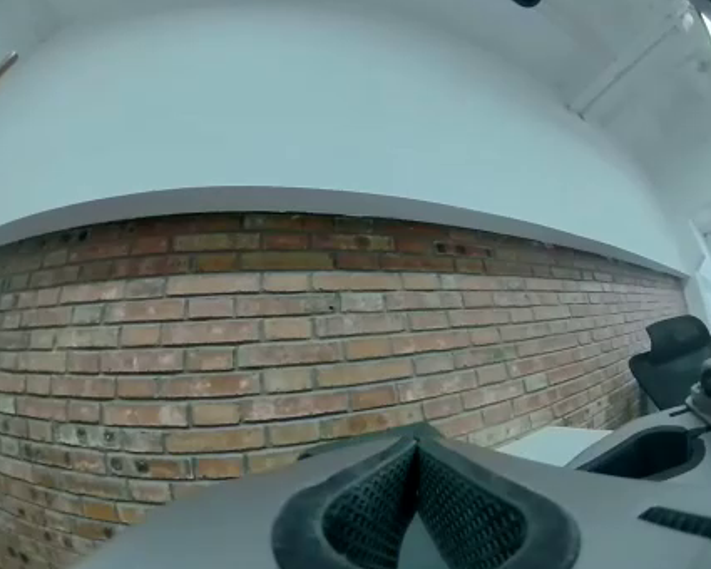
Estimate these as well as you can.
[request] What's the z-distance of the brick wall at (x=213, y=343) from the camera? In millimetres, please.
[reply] Around 557 millimetres
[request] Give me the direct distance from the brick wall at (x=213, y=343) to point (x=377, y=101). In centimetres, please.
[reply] Around 86.0 centimetres
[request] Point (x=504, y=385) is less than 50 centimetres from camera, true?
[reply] Nope
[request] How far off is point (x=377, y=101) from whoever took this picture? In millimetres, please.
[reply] Around 770 millimetres
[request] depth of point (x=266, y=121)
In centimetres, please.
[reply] Around 64.4 centimetres
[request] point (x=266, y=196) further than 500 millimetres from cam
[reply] Yep
